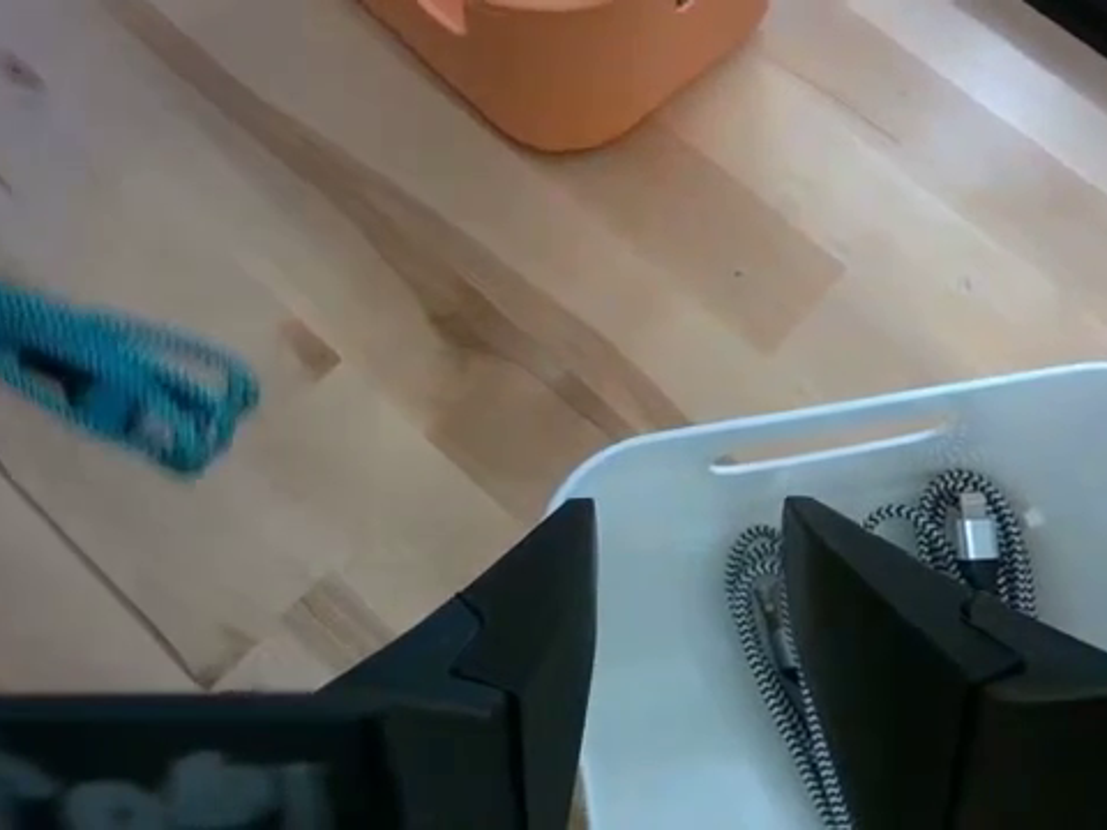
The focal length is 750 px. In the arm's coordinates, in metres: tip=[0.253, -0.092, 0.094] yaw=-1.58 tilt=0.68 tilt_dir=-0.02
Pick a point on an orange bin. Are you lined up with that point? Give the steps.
Orange bin: at (563, 68)
Going straight down, the gripper lands at: (670, 595)
Gap right in the picture ≈ -0.029 m
Gap up in the picture ≈ 0.131 m
Picture right, in the arm's axes = (cos(yaw), sin(yaw)) = (cos(-1.58), sin(-1.58)) = (-0.009, -1.000)
Picture up, in the arm's axes = (-sin(yaw), cos(yaw)) = (1.000, -0.009)
Move = gap right · picture right + gap up · picture up = -0.029 · (-0.009, -1.000) + 0.131 · (1.000, -0.009) = (0.131, 0.028) m
New position = tip + move = (0.253, -0.092) + (0.131, 0.028) = (0.384, -0.064) m
Distance to move = √(0.131² + 0.028²) = 0.134 m
Lined up (within 0.02 m)? 0.134 ≥ 0.02, so no
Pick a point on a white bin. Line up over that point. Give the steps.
White bin: at (1103, 450)
Going straight down, the gripper lands at: (670, 595)
Gap right in the picture ≈ 0.095 m
Gap up in the picture ≈ 0.027 m
Picture right, in the arm's axes = (cos(yaw), sin(yaw)) = (cos(-1.58), sin(-1.58)) = (-0.009, -1.000)
Picture up, in the arm's axes = (-sin(yaw), cos(yaw)) = (1.000, -0.009)
Move = gap right · picture right + gap up · picture up = 0.095 · (-0.009, -1.000) + 0.027 · (1.000, -0.009) = (0.026, -0.095) m
New position = tip + move = (0.253, -0.092) + (0.026, -0.095) = (0.279, -0.187) m
Distance to move = √(0.026² + (-0.095)²) = 0.098 m
Lined up to begin with (within 0.02 m)? 0.098 ≥ 0.02, so no
